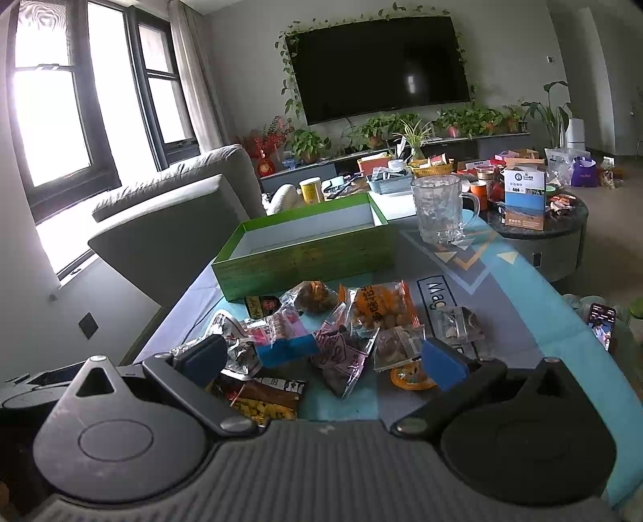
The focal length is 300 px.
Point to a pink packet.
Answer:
(281, 333)

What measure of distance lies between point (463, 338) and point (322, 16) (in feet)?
9.340

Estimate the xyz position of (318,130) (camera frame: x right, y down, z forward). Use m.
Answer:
(-0.050, -1.218, 2.474)

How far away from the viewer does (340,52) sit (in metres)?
2.099

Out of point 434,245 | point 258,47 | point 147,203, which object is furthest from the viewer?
point 258,47

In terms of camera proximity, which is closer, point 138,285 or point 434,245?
point 434,245

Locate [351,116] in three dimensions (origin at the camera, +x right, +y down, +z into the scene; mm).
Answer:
(237, -1328, 2395)

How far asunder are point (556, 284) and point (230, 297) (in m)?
1.046

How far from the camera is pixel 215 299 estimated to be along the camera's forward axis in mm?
468

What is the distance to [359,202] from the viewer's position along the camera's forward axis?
581 millimetres

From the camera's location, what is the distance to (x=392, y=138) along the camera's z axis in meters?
2.384

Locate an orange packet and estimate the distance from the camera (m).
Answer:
(382, 309), 0.308 m

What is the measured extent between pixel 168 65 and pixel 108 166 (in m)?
1.353

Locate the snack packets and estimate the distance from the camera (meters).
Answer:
[342,357], 0.266 meters

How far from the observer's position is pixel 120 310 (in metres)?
1.146

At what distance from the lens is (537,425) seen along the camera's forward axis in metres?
0.045

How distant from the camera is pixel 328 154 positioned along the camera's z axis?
8.265 ft

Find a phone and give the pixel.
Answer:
(601, 325)

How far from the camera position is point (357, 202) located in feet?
1.907

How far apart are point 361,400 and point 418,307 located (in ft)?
0.452

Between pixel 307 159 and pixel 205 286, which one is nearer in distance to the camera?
pixel 205 286

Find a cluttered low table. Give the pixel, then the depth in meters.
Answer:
[555,237], 0.726 meters

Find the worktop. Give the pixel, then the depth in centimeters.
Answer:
[523, 289], 29.8 centimeters
